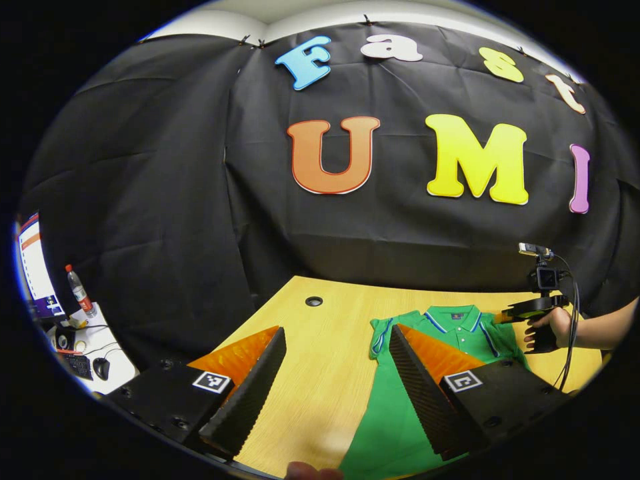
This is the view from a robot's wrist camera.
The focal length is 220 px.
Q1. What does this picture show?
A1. A green polo shirt lies on a light wooden table in front of a black curtain with colourful letters, while a hand holds a black device at the right and your gripper jaws are in the foreground.

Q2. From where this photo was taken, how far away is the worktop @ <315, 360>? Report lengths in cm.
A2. 39.1 cm

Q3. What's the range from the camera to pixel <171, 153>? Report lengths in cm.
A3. 50.2 cm

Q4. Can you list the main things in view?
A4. Green shirt, wooden table, colourful letters, black curtain, bottle, gripper jaws, a person's hand

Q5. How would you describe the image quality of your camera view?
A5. The view is well lit and mostly clear, with strong fisheye distortion and dark corners.

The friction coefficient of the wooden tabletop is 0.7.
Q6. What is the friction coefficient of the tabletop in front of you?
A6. The friction coefficient of the wooden tabletop is 0.7.

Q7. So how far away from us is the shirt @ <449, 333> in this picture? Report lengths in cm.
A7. 40.2 cm

